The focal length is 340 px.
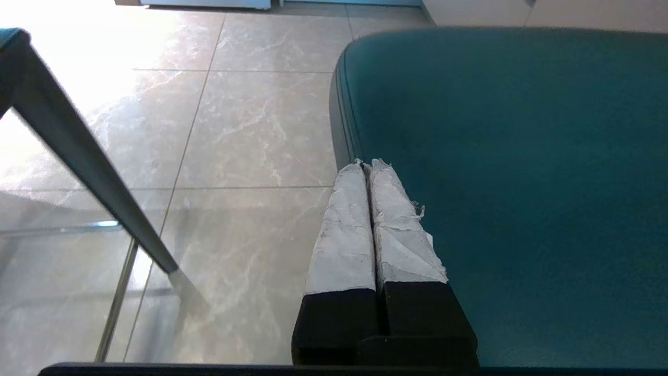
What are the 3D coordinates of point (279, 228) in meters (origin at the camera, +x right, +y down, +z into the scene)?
(-0.143, 0.096, 0.899)

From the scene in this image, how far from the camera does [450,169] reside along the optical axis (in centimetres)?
25.6

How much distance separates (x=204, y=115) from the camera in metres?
1.17

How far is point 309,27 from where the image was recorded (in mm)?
1598

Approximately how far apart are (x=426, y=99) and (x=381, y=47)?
0.230 feet

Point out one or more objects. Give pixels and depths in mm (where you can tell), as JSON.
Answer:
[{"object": "teal upholstery", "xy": [512, 183]}, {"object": "tiled floor", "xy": [250, 130], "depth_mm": 1132}]

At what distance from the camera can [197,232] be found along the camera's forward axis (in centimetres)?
87.3

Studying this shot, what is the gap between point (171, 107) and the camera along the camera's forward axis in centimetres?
117.7

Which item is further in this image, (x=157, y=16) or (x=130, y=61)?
(x=157, y=16)

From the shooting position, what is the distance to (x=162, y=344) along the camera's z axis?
0.70 m

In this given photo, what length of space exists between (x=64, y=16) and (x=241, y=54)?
842 mm

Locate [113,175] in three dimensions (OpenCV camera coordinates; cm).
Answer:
(-34.7, -2.8, 53.0)

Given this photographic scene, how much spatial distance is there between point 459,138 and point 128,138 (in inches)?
43.70

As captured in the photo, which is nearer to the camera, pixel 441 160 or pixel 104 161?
pixel 441 160

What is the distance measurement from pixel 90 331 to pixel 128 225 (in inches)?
11.33

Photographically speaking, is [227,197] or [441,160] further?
[227,197]

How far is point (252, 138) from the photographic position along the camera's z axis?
111.1 cm

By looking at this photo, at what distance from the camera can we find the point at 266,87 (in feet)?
4.23
